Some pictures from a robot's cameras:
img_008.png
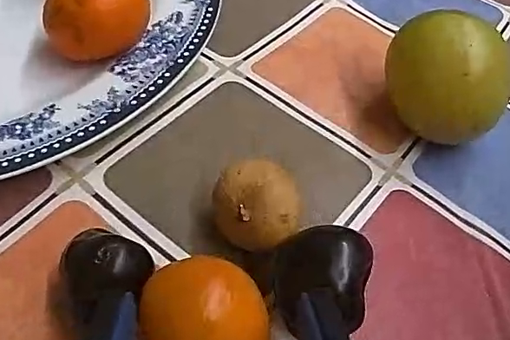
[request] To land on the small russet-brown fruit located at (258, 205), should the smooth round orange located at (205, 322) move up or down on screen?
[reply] up
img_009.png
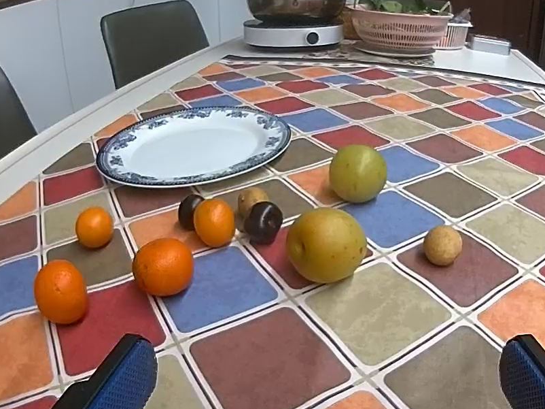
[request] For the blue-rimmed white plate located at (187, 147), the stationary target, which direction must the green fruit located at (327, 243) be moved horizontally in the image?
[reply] left
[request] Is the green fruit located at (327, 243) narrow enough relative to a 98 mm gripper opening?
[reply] yes
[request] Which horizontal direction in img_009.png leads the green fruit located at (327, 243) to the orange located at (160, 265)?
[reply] left
